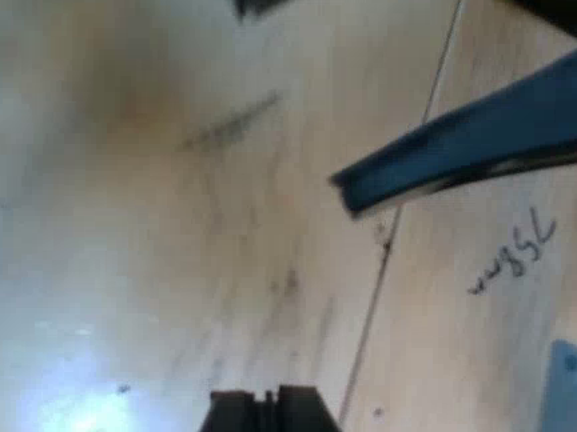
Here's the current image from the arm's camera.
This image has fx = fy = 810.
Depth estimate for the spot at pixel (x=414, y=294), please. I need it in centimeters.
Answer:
40.7 centimeters
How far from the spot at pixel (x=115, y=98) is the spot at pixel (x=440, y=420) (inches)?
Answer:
8.6 inches
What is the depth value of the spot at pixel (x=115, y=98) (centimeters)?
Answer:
37.7 centimeters
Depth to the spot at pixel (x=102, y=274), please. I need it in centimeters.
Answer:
35.2 centimeters
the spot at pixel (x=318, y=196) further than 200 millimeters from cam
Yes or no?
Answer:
yes
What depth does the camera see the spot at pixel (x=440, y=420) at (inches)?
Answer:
15.4 inches
